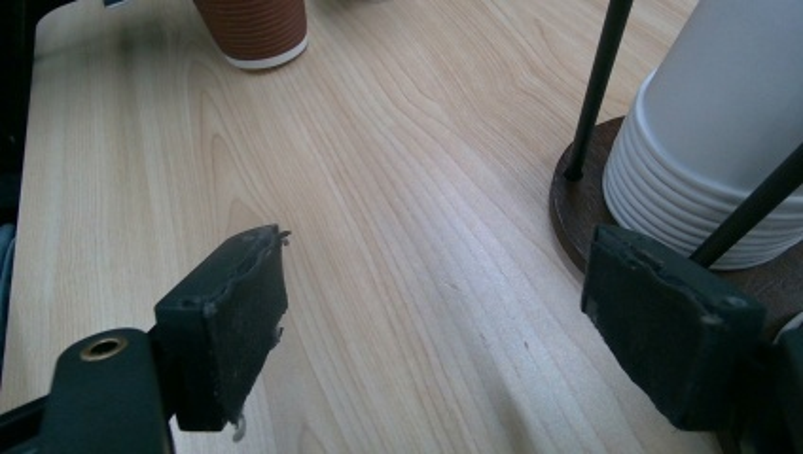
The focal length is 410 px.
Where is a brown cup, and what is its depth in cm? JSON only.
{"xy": [258, 27], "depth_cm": 26.4}
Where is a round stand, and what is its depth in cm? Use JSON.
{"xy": [771, 280], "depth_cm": 15.6}
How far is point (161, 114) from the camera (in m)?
0.279
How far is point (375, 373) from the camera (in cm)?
17.0
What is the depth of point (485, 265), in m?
0.188
